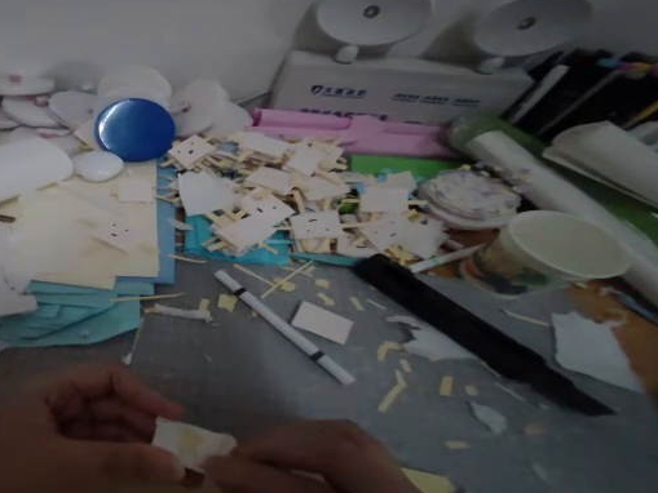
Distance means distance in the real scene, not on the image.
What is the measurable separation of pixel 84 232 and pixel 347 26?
34.3cm

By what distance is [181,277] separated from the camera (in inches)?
12.68

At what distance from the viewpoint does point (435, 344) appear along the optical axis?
14.27 inches

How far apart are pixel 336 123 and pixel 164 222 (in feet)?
0.83

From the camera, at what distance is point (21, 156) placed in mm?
287

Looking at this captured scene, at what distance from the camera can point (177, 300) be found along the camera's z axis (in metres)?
0.30

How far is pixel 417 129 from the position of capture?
0.51m

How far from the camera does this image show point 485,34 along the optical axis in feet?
1.44

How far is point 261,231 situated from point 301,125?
0.20 metres

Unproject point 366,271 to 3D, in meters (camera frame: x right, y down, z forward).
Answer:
(0.026, 0.027, 0.385)

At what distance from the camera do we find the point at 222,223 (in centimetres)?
34.6

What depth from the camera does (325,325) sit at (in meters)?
0.33

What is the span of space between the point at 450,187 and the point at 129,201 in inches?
11.78

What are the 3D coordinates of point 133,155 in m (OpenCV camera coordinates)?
(-0.179, -0.117, 0.360)

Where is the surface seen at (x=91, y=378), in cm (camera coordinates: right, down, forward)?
(-11.4, 9.2, 19.0)

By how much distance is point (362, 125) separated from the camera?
48.8 centimetres

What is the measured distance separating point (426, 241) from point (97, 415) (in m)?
0.32

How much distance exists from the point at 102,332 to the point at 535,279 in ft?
1.02
